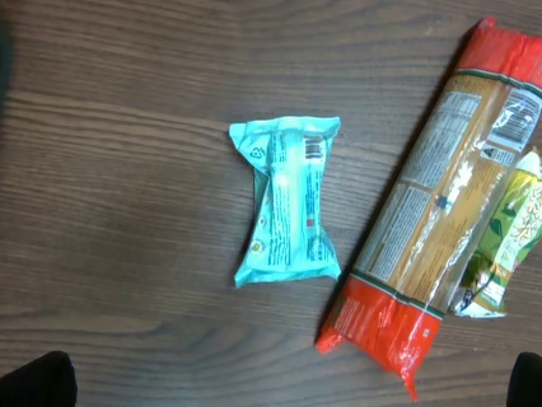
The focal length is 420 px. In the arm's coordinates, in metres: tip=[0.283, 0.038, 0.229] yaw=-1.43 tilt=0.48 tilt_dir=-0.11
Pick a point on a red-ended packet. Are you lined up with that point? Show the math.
Red-ended packet: pixel (389, 309)
Spot straight below the gripper: (246, 276)
Offset right in the image ≈ 0.102 m
Offset up in the image ≈ -0.022 m
Image right, in the arm's axes = (cos(yaw), sin(yaw)) = (cos(-1.43), sin(-1.43)) = (0.140, -0.990)
Image up, in the arm's axes = (-sin(yaw), cos(yaw)) = (0.990, 0.140)
Move = offset right × image right + offset up × image up = 0.102 × (0.140, -0.990) + (-0.022) × (0.990, 0.140) = (-0.007, -0.104) m
Goal = tip + move = (0.283, 0.038) + (-0.007, -0.104) = (0.276, -0.066) m
Distance to move = √((-0.007)² + (-0.104)²) = 0.104 m
Lined up (within 0.02 m)? 0.104 ≥ 0.02, so no
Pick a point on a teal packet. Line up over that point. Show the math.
Teal packet: pixel (285, 144)
Spot straight below the gripper: (246, 276)
Offset right in the image ≈ 0.027 m
Offset up in the image ≈ 0.097 m
Image right, in the arm's axes = (cos(yaw), sin(yaw)) = (cos(-1.43), sin(-1.43)) = (0.140, -0.990)
Image up, in the arm's axes = (-sin(yaw), cos(yaw)) = (0.990, 0.140)
Move = offset right × image right + offset up × image up = 0.027 × (0.140, -0.990) + 0.097 × (0.990, 0.140) = (0.100, -0.013) m
Goal = tip + move = (0.283, 0.038) + (0.100, -0.013) = (0.383, 0.025) m
Distance to move = √(0.100² + (-0.013)²) = 0.101 m
Lined up to begin with (within 0.02 m)? 0.101 ≥ 0.02, so no
